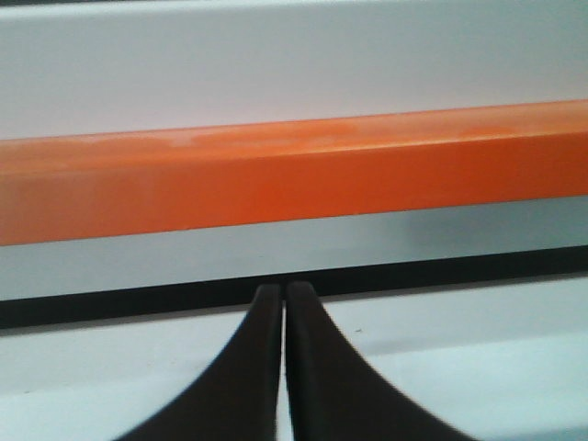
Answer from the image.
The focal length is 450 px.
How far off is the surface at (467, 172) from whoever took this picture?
Roughly 0.121 meters.
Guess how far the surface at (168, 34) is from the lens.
I'd estimate 0.117 meters.
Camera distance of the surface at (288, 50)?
Roughly 0.123 meters.
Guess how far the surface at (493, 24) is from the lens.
Approximately 0.126 meters.
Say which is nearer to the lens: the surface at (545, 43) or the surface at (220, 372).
The surface at (220, 372) is nearer the lens.
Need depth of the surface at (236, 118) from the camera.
Looks like 0.128 meters.
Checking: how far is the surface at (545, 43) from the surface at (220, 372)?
I'd say 0.125 meters.
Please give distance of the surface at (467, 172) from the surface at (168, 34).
Roughly 0.086 meters.
